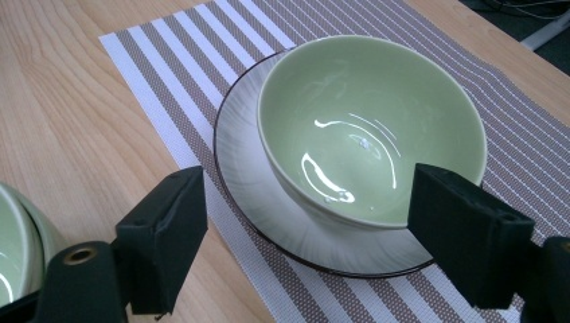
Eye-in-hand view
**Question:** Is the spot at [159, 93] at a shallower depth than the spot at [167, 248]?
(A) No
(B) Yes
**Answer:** (A)

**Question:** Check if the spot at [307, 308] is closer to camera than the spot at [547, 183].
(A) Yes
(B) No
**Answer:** (A)

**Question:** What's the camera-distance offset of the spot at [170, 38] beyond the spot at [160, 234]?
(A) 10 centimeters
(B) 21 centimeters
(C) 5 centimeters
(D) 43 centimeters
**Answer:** (B)

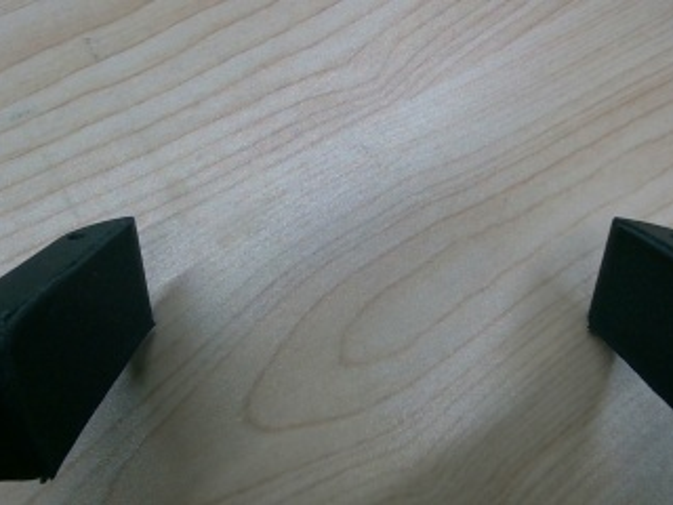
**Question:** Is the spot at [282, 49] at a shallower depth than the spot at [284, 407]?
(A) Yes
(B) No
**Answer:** (B)

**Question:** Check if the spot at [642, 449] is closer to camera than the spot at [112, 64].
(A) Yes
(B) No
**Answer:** (A)

